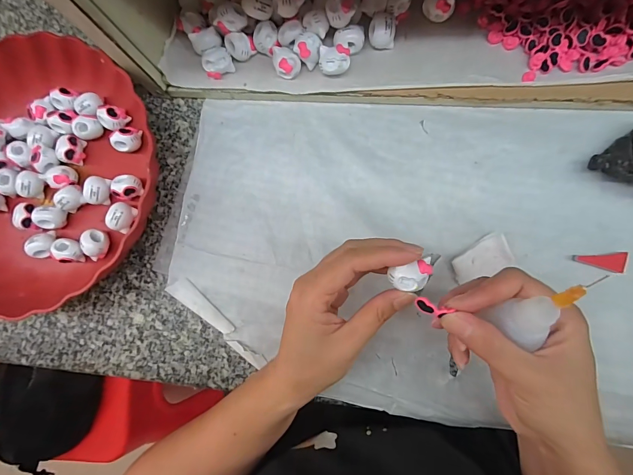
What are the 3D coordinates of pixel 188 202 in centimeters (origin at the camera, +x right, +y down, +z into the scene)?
(-11.6, -3.2, 30.7)

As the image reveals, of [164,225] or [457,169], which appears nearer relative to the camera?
[457,169]

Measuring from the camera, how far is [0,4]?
0.368 m

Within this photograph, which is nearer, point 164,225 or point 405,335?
point 405,335

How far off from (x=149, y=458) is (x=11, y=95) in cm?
37.3

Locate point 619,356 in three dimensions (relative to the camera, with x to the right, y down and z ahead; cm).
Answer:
(22.4, 8.8, 24.9)

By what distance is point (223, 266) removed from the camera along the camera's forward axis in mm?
295

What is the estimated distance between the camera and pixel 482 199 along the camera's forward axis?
27.5 cm

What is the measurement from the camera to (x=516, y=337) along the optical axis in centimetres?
17.5

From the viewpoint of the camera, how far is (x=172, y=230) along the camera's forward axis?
1.010ft

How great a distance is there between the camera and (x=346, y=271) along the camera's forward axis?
193 mm

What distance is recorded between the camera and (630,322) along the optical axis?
0.816 feet

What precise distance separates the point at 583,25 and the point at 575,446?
288 millimetres

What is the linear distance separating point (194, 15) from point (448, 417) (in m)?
0.399

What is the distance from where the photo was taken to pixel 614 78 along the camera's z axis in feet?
0.844

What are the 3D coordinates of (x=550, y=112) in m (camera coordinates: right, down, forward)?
(0.193, -0.103, 0.278)

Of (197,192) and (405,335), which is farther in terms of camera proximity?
(197,192)

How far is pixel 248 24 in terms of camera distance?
0.288 metres

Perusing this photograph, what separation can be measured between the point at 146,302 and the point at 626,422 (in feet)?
1.284

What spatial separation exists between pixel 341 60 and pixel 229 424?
294 mm

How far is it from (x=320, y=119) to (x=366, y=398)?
24.0 cm
